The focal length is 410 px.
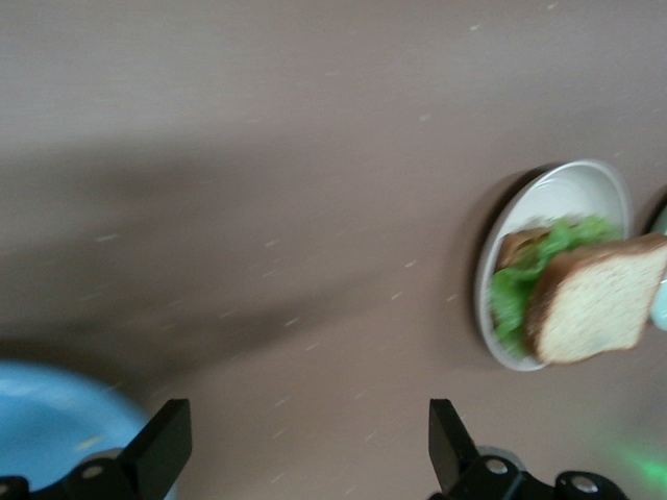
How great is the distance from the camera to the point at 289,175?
253mm

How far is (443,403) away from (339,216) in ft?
0.53

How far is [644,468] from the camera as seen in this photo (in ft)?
2.13

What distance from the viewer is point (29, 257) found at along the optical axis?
0.20 meters

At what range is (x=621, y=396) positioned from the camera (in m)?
0.55

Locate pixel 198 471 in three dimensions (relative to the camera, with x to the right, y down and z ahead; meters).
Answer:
(-0.096, 0.150, 0.277)

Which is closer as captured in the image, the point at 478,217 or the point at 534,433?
the point at 478,217

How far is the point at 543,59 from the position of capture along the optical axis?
0.33m

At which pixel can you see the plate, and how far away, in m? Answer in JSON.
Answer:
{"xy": [568, 192], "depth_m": 0.373}

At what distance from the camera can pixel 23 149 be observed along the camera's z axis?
0.623 ft

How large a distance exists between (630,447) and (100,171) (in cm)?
76.2

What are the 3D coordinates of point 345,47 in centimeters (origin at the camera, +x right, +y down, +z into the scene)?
(0.5, -12.8, 24.8)

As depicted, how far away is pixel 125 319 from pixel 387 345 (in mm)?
192

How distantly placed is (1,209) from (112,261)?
0.05 metres

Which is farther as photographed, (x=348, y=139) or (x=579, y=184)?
(x=579, y=184)

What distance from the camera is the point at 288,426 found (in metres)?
0.30

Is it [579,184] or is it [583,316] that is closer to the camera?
[583,316]

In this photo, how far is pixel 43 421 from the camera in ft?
0.71
